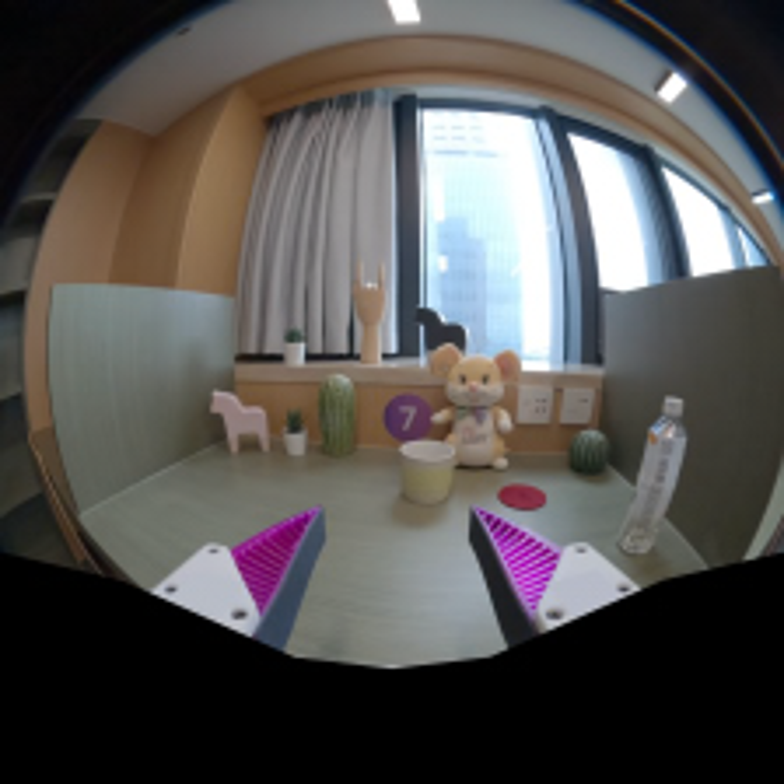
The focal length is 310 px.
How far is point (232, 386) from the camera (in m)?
0.798
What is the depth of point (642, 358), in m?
0.450
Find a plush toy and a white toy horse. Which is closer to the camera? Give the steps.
Plush toy: at (474, 386), depth: about 58.1 cm
White toy horse: at (239, 418), depth: about 66.9 cm
Compare the depths: 58.1 < 66.9
Closer to the camera: plush toy
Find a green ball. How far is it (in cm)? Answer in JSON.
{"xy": [589, 449], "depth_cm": 53.1}
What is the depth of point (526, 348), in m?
1.282
